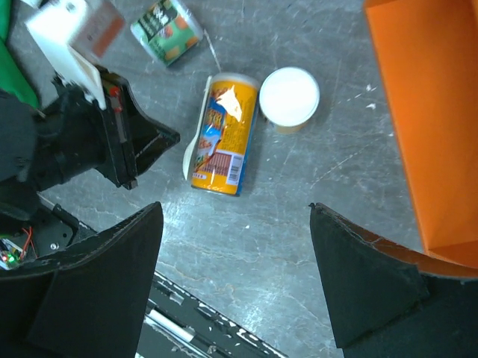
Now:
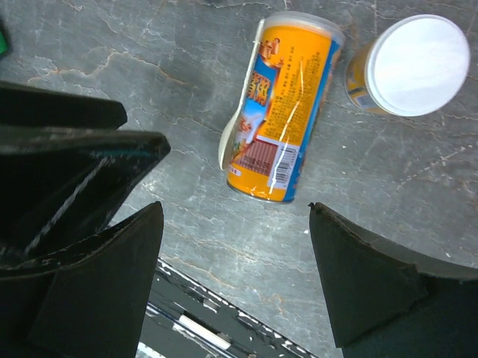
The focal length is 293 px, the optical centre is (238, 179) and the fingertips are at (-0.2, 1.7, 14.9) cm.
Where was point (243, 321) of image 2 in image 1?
[203, 312]
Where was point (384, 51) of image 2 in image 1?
[266, 88]
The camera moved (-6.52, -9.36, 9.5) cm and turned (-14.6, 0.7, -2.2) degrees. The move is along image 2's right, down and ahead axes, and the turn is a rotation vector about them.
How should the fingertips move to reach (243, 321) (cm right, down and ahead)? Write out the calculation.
In image 1: (203, 312)
Lens distortion: small
With the camera's turn undone = (203, 312) rotated by (14.6, -0.7, 2.2) degrees = (199, 228)
Parallax in y = 228 - 321 = -93 px
Pixels from centre = 228 - 179 = 49 px
Depth = (focal length * move down - pixels from centre * move ahead) / parallax = (293 * (-9.36) - 49 * 9.5) / (-93) = (-2742.48 - 465.5) / (-93) = -3207.98 / (-93) = 34.5 cm
Right of the camera ≈ 0.5 cm
Down from the camera ≈ 16.9 cm
Offset = (right, down, depth) - fingertips = (0.5, 16.9, 34.5) - (-0.2, 1.7, 14.9) = (0.7, 15.2, 19.6) cm
Is that point where the fingertips would close? no
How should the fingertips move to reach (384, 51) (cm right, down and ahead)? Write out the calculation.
In image 1: (266, 88)
Lens distortion: small
With the camera's turn undone = (266, 88) rotated by (14.6, -0.7, 2.2) degrees = (271, -2)
Parallax in x = 271 - 384 = -113 px
Pixels from centre = 271 - 238 = 33 px
Depth = (focal length * move right - pixels from centre * move ahead) / parallax = (293 * (-6.52) - 33 * 9.5) / (-113) = (-1910.36 - 313.5) / (-113) = -2223.86 / (-113) = 19.7 cm
Right of the camera ≈ 10.0 cm
Down from the camera ≈ -8.8 cm
Offset = (right, down, depth) - fingertips = (10.0, -8.8, 19.7) - (-0.2, 1.7, 14.9) = (10.2, -10.5, 4.8) cm
Is that point where the fingertips would close? no
